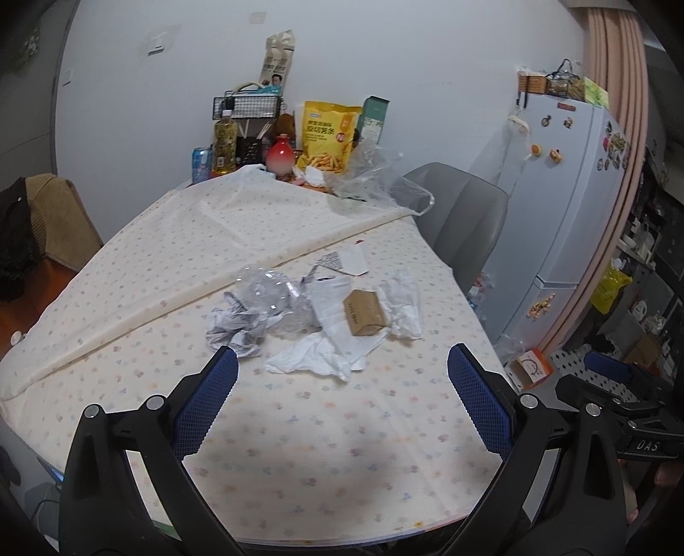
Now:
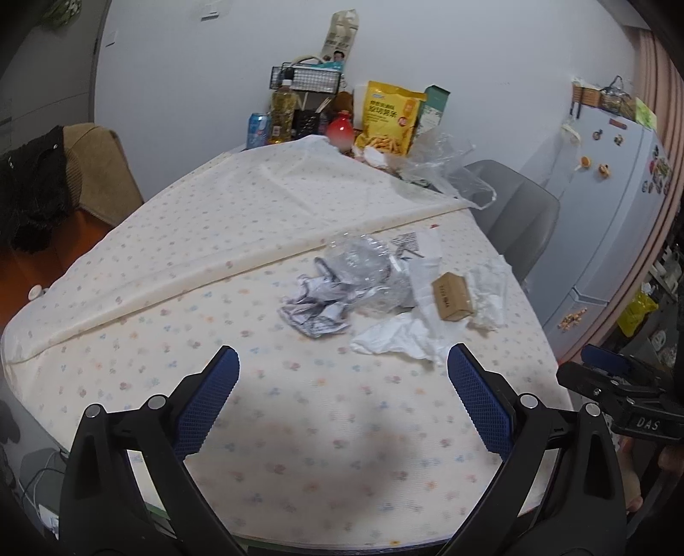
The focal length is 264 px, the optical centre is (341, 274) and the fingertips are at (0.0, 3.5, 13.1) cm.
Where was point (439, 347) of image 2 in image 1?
[343, 363]
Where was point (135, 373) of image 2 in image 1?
[97, 399]
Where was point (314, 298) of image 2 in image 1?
[222, 328]
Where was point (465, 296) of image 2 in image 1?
[374, 310]
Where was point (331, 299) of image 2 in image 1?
[236, 328]
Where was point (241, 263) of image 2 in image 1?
[173, 301]
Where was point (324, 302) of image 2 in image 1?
[232, 330]
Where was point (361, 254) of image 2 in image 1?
[266, 284]
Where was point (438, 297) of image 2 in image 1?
[348, 314]
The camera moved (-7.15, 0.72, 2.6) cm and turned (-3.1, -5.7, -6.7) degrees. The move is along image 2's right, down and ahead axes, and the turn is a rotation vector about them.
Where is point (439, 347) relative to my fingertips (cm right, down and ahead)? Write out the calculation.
Match in image 1: (343, 363)
Lens distortion: too large to triangulate
Depth ≈ 22.4 cm
Right of the camera ≈ 9.0 cm
Down from the camera ≈ 6.7 cm
From the fingertips = (right, down, depth) − fingertips = (9.0, 6.7, 22.4) − (0.0, 3.5, 13.1) = (9.0, 3.2, 9.3) cm
Is that point where the fingertips would close? no
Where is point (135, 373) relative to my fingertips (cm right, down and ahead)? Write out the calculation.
Match in image 1: (97, 399)
Lens distortion: too large to triangulate
Depth ≈ 15.7 cm
Right of the camera ≈ -17.1 cm
Down from the camera ≈ 8.2 cm
From the fingertips = (right, down, depth) − fingertips = (-17.1, 8.2, 15.7) − (0.0, 3.5, 13.1) = (-17.1, 4.7, 2.6) cm
Is that point where the fingertips would close? no
